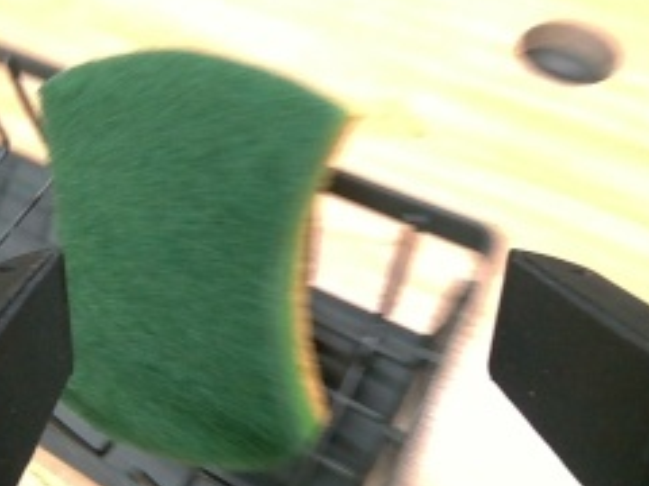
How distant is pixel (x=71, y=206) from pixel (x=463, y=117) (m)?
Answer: 0.218 metres
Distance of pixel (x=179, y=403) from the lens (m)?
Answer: 0.139 metres
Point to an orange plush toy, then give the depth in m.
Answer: This image doesn't seem to have an orange plush toy in it.
